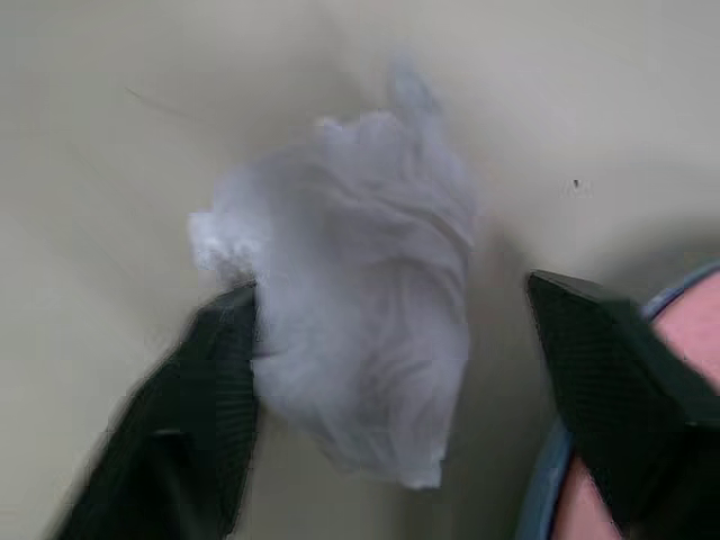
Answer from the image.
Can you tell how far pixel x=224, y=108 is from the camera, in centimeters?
11.9 cm
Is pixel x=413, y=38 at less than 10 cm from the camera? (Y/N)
N
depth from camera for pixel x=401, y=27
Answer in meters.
0.137 m
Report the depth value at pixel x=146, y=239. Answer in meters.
0.104 m
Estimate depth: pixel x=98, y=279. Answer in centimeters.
10.0 cm
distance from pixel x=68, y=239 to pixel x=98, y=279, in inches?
0.5 in
